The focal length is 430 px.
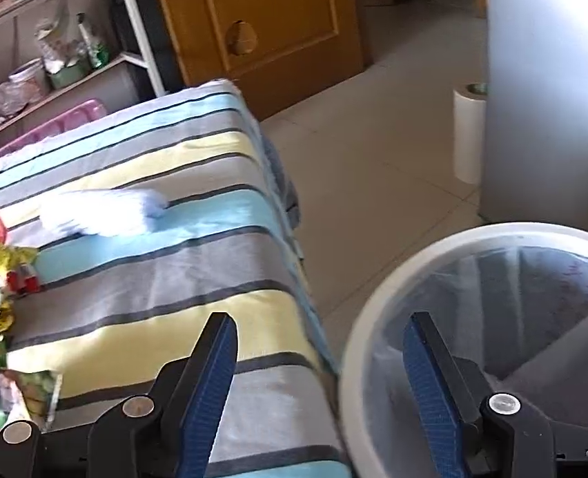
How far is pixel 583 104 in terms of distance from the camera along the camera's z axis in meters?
0.532

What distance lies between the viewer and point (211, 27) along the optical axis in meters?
1.224

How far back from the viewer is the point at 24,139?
1.084m

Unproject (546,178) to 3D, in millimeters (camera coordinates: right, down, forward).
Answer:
(463, -108, 679)

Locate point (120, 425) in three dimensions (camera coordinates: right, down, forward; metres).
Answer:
(-0.033, 0.036, 0.071)

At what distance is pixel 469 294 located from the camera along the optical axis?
30.4 centimetres

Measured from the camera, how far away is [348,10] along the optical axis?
4.896 feet

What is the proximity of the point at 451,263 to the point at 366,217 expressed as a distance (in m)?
0.738

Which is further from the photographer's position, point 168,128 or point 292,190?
point 292,190

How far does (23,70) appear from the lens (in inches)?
42.45

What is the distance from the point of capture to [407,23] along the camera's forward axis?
2.186 meters

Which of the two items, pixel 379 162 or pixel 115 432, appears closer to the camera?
pixel 115 432

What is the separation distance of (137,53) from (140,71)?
10.8cm

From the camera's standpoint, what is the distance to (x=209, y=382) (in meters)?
0.094

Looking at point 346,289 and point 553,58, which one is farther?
point 346,289

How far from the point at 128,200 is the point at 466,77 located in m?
1.620

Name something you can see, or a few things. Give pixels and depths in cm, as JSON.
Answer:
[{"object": "green snack bag", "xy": [8, 396], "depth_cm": 17.0}, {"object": "white lined bin", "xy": [526, 230], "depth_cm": 27.8}]

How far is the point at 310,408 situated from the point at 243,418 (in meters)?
0.030
